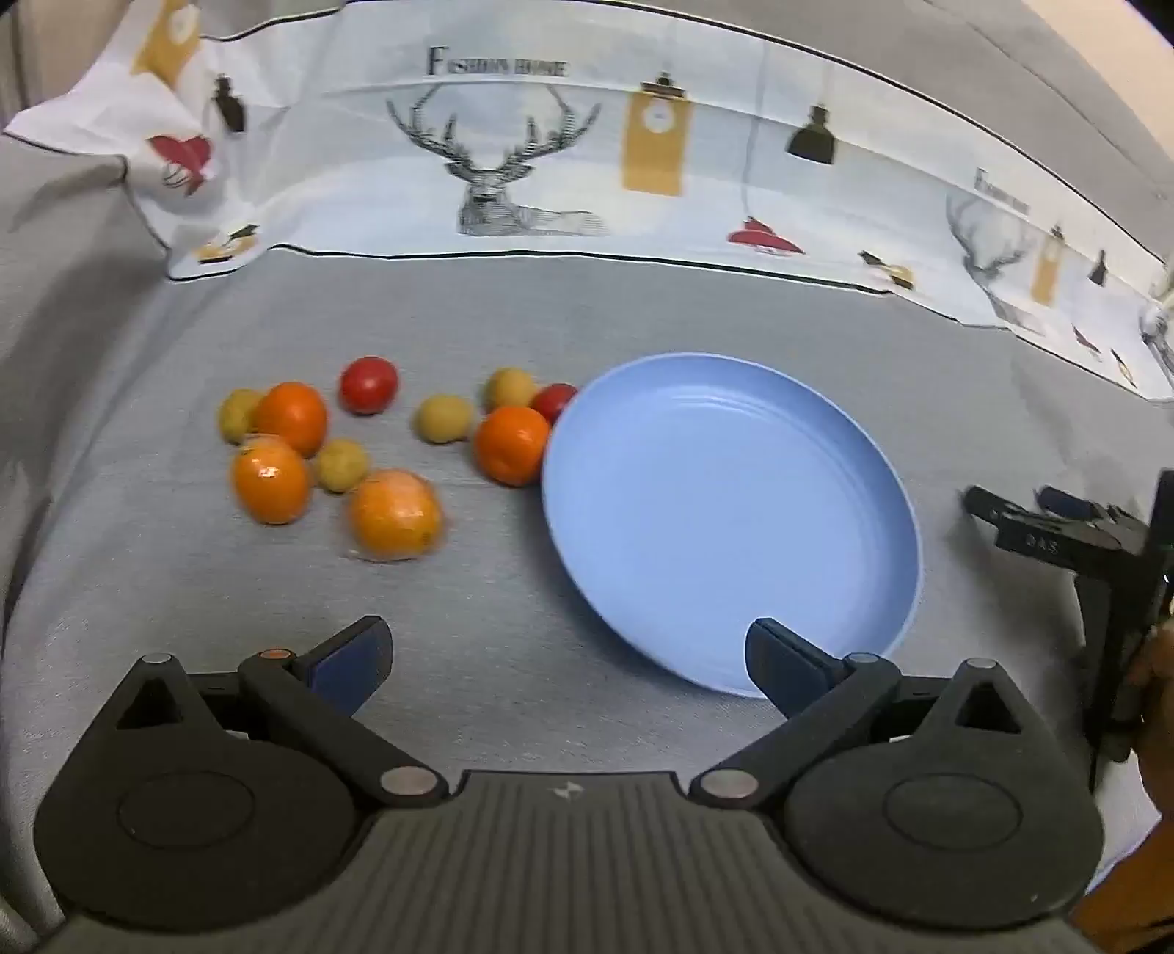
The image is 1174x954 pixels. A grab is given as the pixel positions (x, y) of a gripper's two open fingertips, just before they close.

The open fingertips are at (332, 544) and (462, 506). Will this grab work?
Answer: Yes

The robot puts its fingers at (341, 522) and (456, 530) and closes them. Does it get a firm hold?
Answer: Yes

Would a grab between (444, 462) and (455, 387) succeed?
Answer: Yes

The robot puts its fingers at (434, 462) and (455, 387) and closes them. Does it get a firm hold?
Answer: Yes

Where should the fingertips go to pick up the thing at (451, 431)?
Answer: [[439, 462], [450, 387]]

